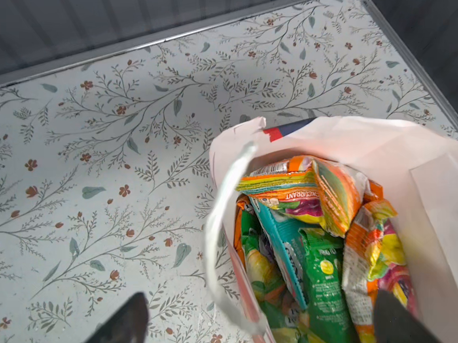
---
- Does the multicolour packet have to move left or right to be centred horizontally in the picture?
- left
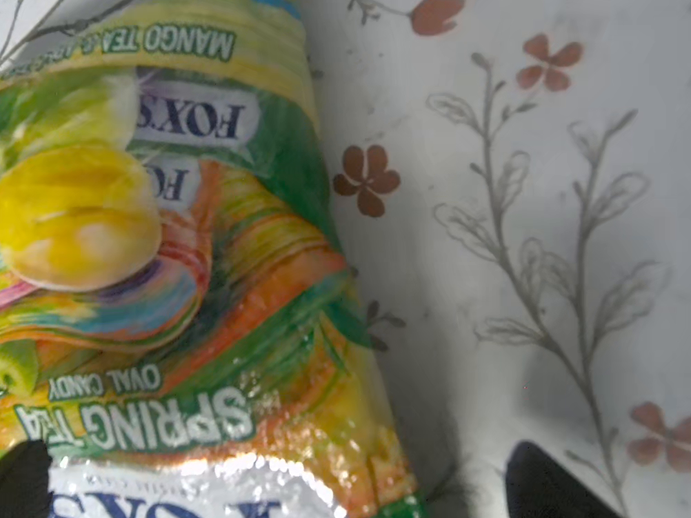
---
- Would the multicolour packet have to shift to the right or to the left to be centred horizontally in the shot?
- right
